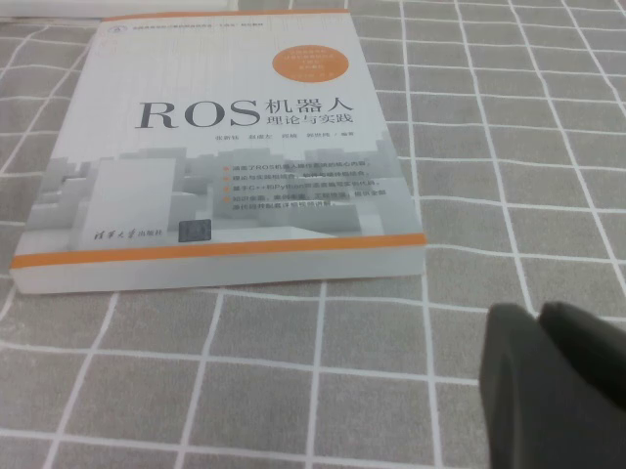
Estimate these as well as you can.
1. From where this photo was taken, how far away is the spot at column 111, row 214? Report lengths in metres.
0.285 meters
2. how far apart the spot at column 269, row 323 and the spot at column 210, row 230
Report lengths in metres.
0.053 meters
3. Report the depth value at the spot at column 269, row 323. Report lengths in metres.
0.263 meters
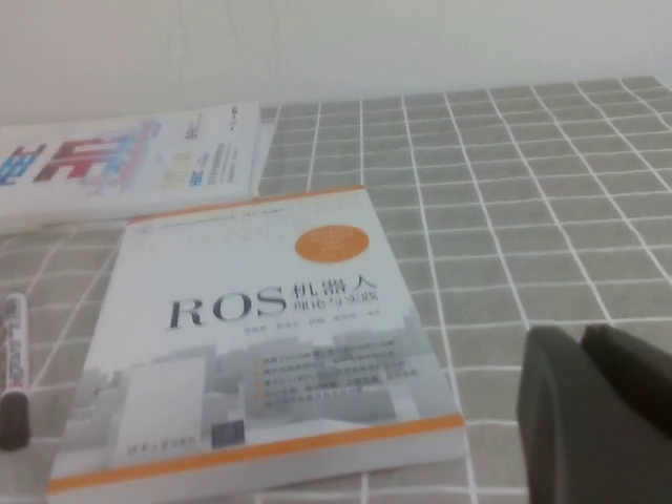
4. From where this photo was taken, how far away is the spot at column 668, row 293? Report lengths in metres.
0.383 meters
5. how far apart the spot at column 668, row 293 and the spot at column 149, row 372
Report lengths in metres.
0.304 meters
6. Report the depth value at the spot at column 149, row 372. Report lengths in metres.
0.336 meters
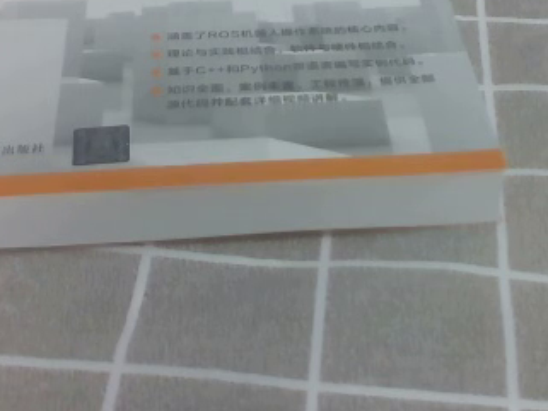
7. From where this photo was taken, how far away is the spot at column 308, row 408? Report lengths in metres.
0.244 meters
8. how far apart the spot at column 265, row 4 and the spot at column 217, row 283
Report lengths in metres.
0.099 meters
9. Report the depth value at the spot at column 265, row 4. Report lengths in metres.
0.322 meters
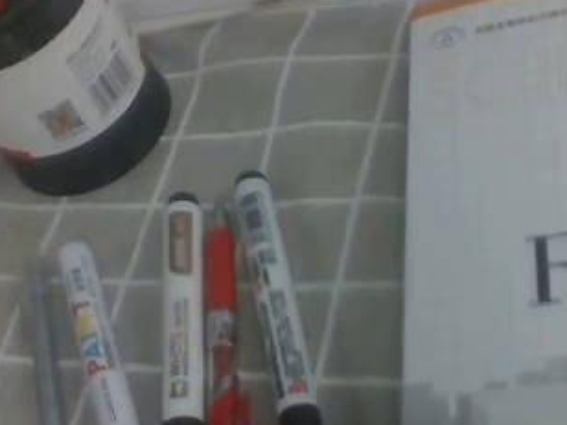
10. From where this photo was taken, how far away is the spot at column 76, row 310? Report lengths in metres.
0.441 meters
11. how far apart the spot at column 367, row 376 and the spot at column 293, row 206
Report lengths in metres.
0.090 meters
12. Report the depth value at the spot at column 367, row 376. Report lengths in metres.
0.389 meters
